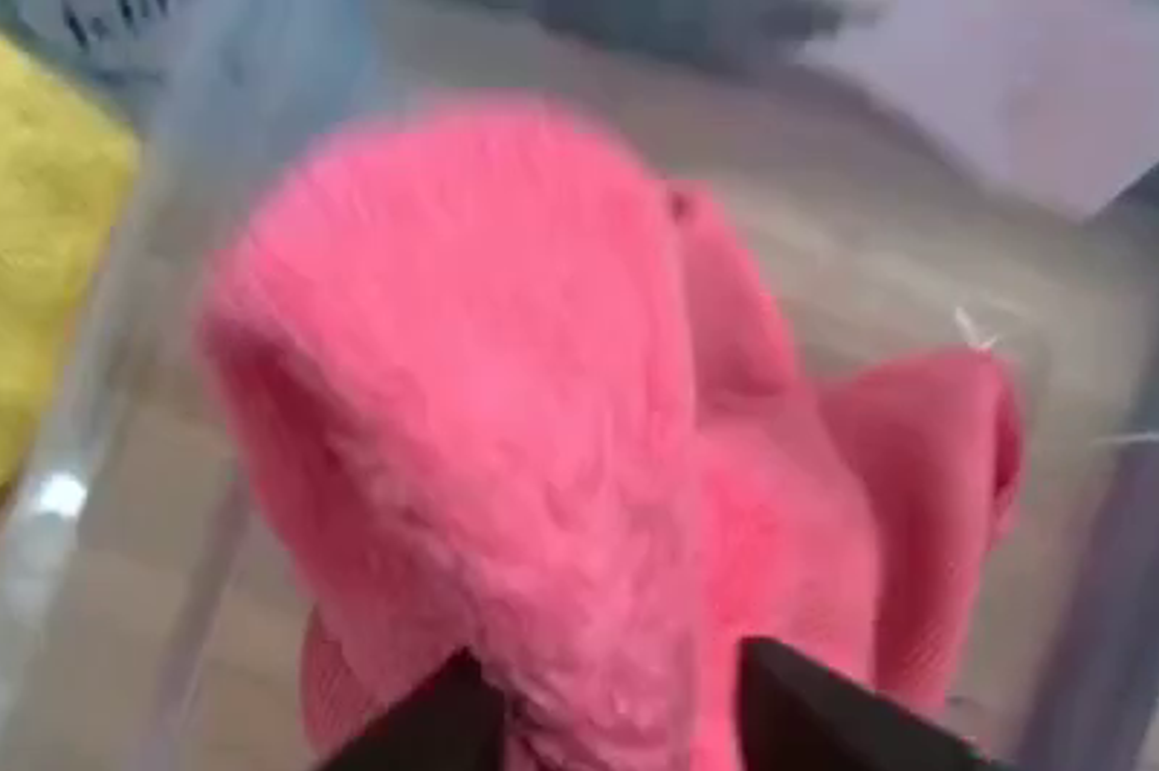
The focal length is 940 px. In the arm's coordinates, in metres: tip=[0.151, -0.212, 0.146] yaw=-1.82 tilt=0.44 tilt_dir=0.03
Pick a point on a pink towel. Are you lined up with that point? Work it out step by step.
Pink towel: pixel (557, 546)
Going straight down, the gripper lands at: (634, 679)
Gap right in the picture ≈ -0.007 m
Gap up in the picture ≈ 0.015 m
Picture right, in the arm's axes = (cos(yaw), sin(yaw)) = (cos(-1.82), sin(-1.82)) = (-0.247, -0.969)
Picture up, in the arm's axes = (-sin(yaw), cos(yaw)) = (0.969, -0.247)
Move = gap right × picture right + gap up × picture up = -0.007 × (-0.247, -0.969) + 0.015 × (0.969, -0.247) = (0.016, 0.003) m
Goal = tip + move = (0.151, -0.212) + (0.016, 0.003) = (0.167, -0.209) m
Distance to move = √(0.016² + 0.003²) = 0.016 m
Lined up (within 0.02 m)? 0.016 < 0.02, so yes
